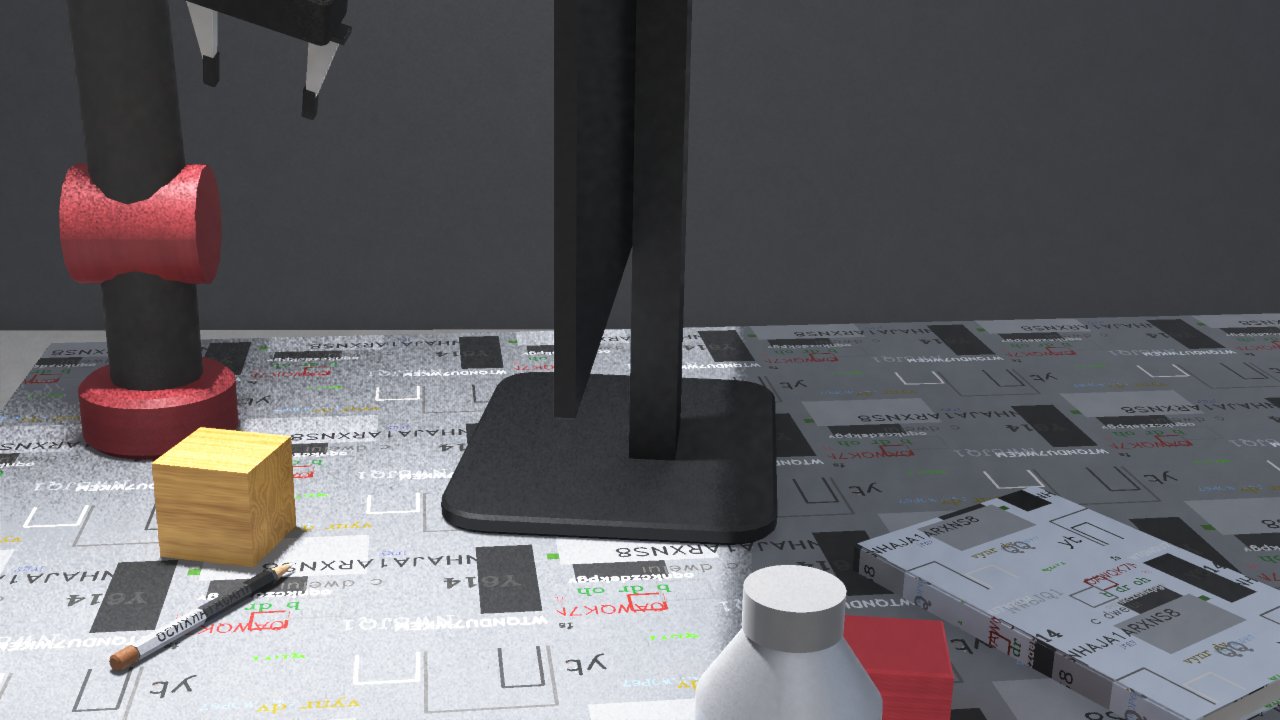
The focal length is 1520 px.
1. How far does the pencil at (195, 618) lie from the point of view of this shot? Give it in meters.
The pencil at (195, 618) sits about 0.654 metres away.
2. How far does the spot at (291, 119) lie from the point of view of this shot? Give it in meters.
The spot at (291, 119) sits about 3.205 metres away.
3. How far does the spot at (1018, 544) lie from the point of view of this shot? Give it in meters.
The spot at (1018, 544) sits about 0.720 metres away.
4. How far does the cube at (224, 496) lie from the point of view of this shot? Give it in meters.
The cube at (224, 496) sits about 0.704 metres away.
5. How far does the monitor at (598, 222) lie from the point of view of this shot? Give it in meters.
The monitor at (598, 222) sits about 0.617 metres away.
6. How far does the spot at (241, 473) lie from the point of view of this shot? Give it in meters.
The spot at (241, 473) sits about 0.698 metres away.
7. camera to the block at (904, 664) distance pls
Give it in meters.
Roughly 0.555 metres from the viewpoint.
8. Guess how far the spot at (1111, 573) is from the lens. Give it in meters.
Depth: 0.692 metres.
